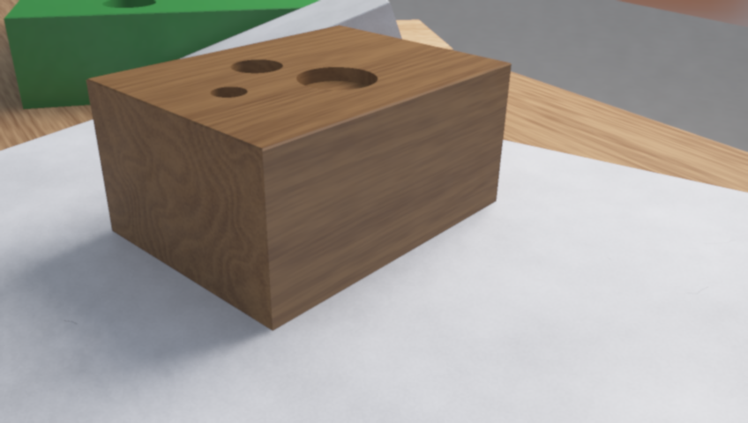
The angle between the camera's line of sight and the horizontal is 27°.
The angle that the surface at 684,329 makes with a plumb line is 90°.
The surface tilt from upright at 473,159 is 0°.
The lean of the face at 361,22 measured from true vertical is 0°.
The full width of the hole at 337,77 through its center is 1 inch.
